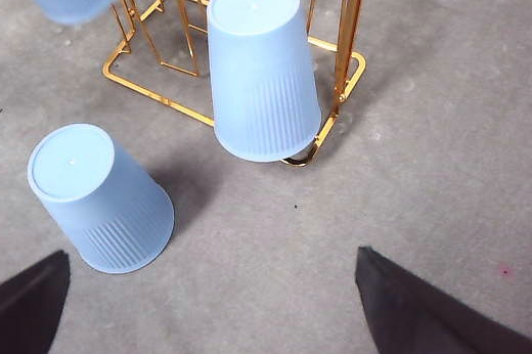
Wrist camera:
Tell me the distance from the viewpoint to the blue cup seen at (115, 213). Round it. about 30 cm
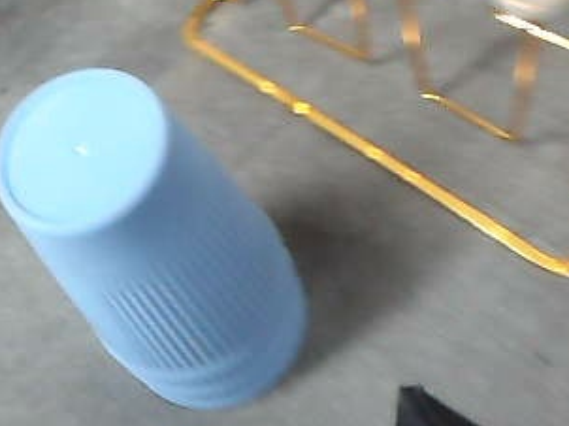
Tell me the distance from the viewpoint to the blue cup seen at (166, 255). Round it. about 27 cm
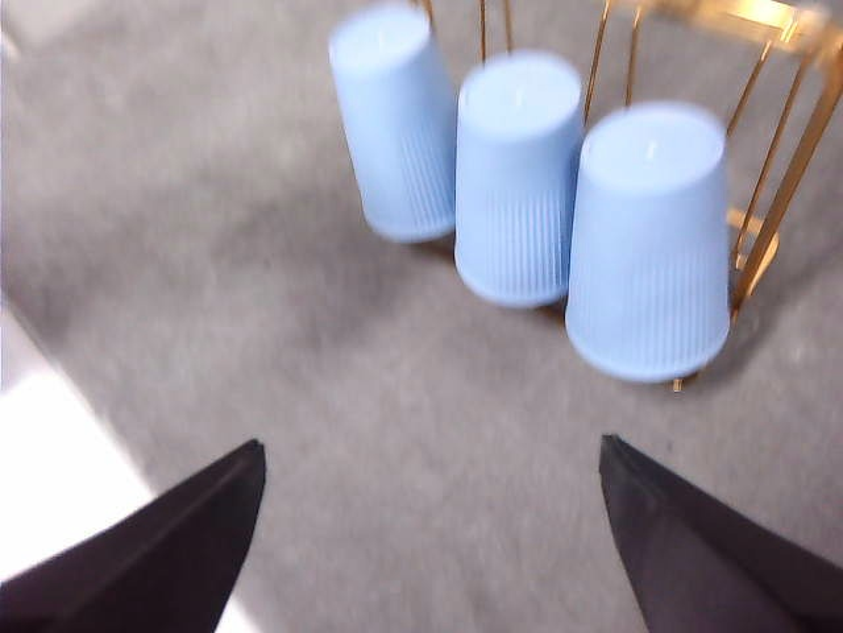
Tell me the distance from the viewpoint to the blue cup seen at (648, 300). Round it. about 26 cm
